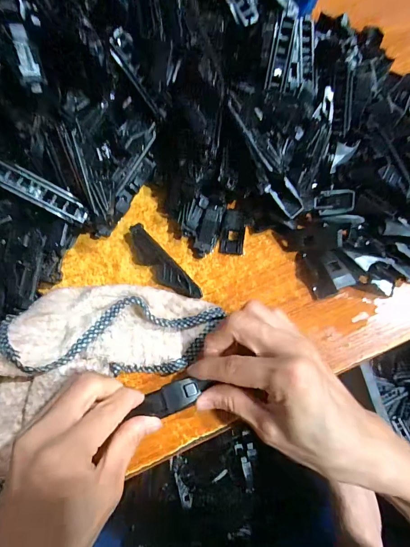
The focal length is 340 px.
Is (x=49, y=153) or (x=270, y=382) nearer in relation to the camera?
(x=270, y=382)

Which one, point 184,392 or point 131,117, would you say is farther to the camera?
point 131,117

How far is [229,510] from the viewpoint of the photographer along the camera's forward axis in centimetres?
60.5

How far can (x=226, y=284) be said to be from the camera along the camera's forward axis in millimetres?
281

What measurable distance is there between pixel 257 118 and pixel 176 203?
0.093 meters

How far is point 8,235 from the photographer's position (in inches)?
10.16

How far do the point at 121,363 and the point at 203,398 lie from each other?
0.209 feet

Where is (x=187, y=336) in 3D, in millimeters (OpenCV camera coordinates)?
(-14, 49, 264)

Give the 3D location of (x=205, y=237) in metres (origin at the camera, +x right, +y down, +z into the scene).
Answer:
(0.001, -0.029, 0.281)

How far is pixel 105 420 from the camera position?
0.667ft

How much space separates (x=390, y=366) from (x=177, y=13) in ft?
2.087

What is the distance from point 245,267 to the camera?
0.285 meters

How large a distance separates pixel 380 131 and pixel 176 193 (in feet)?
0.590

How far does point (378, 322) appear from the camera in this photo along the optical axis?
271 mm

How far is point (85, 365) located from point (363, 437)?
0.185m

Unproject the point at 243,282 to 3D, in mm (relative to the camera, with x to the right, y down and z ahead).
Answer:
(32, 8, 281)

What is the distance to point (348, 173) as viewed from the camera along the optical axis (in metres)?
0.281

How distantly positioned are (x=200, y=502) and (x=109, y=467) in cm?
51.4

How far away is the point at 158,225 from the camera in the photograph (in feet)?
0.978

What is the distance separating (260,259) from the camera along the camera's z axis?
287 mm

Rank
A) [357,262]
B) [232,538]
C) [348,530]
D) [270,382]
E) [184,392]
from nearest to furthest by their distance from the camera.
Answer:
1. [270,382]
2. [184,392]
3. [357,262]
4. [348,530]
5. [232,538]

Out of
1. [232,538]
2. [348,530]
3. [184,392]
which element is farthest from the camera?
[232,538]

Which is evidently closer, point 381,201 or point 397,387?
point 381,201
